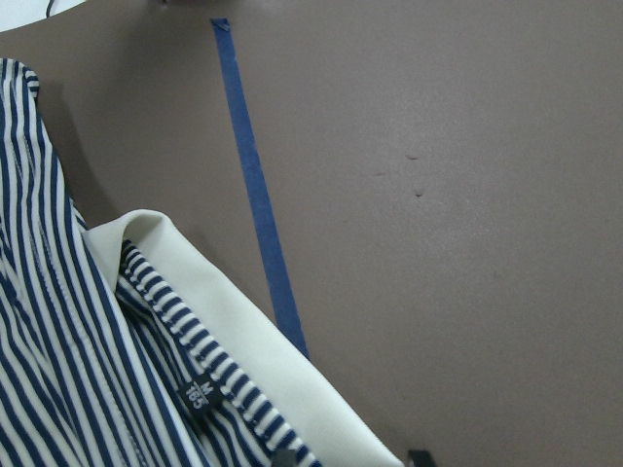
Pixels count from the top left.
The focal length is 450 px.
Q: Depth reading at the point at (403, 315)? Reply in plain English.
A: The z-distance from the camera to the point at (403, 315) is 188 mm.
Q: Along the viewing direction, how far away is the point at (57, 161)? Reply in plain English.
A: The depth of the point at (57, 161) is 229 mm.
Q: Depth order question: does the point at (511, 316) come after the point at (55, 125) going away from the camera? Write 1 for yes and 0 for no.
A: 0
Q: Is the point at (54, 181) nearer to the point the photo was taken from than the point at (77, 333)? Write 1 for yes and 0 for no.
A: 0
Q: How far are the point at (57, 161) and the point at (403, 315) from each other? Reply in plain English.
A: The point at (57, 161) and the point at (403, 315) are 186 mm apart.
